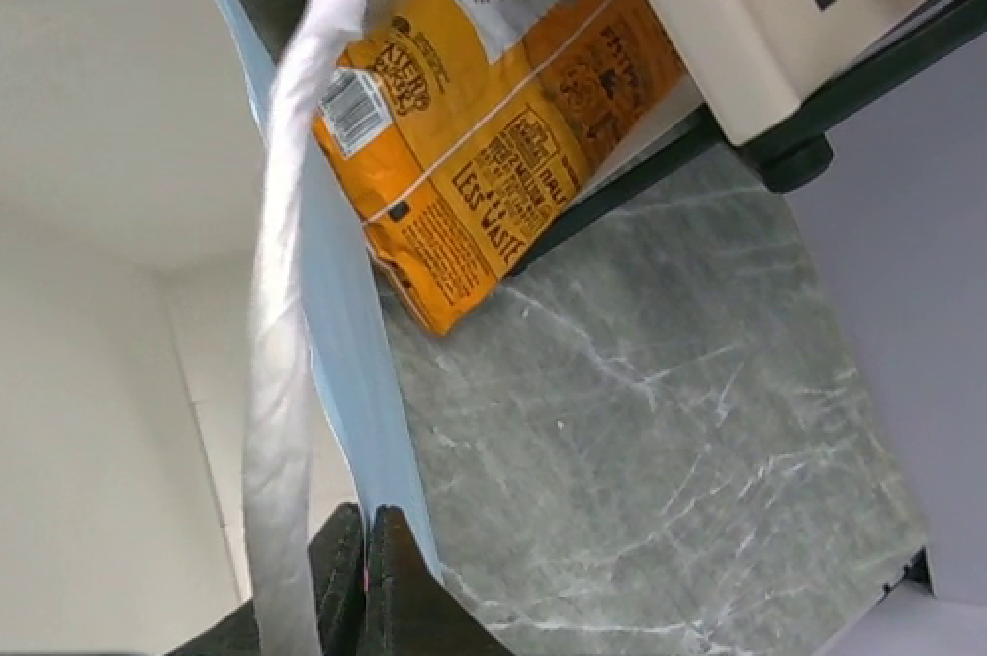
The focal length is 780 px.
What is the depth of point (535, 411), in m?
0.509
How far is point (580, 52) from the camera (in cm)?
45.9
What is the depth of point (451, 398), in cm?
48.6
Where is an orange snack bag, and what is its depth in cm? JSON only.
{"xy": [471, 115], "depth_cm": 43.0}
